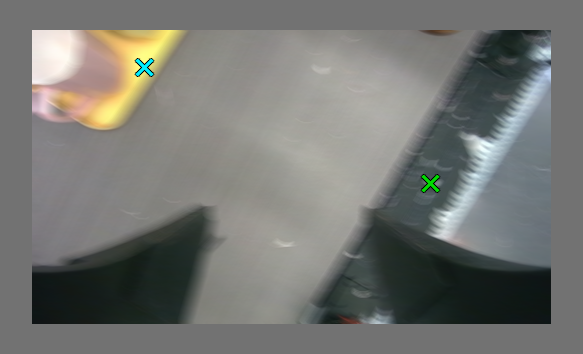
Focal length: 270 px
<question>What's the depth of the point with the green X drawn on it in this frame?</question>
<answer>Around 435 mm.</answer>
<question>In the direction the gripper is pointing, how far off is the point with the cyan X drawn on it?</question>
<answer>Around 292 mm.</answer>
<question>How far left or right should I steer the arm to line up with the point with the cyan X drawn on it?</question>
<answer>213 mm left.</answer>
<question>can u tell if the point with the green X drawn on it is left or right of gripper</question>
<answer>Right.</answer>
